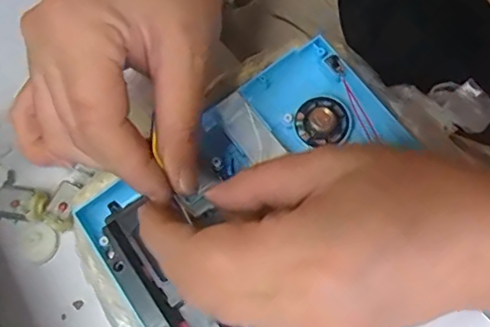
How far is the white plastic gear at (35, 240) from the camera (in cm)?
29.8
